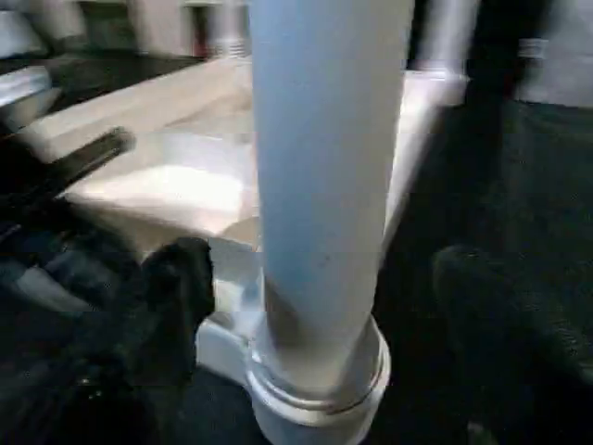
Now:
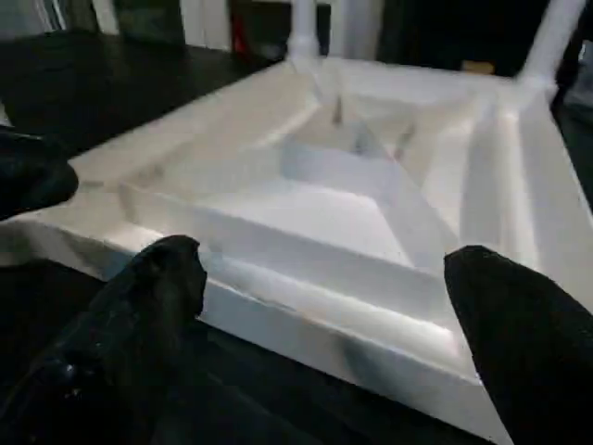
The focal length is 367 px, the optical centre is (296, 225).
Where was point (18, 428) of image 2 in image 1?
on the gripper
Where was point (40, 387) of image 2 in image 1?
on the gripper
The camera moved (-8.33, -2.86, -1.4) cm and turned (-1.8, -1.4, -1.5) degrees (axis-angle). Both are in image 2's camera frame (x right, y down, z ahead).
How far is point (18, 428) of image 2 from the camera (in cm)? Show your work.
In image 1: it moves with the camera, so can't triangulate
Estimated depth ~ 5.2 cm
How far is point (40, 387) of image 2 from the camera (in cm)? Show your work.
In image 1: it moves with the camera, so can't triangulate
Estimated depth ~ 5.4 cm
